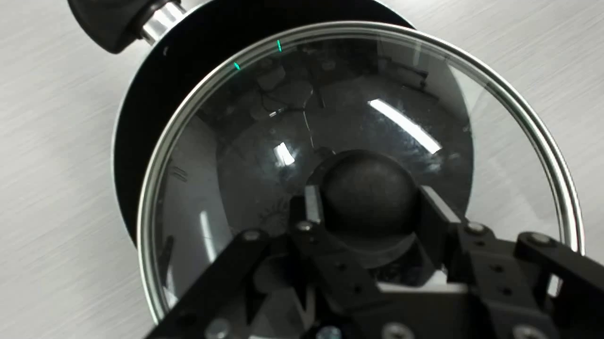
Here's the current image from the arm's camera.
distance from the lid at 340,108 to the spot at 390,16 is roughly 0.08 m
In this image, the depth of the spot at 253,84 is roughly 0.22 m.
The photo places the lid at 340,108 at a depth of 0.22 m.
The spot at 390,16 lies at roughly 0.24 m from the camera.
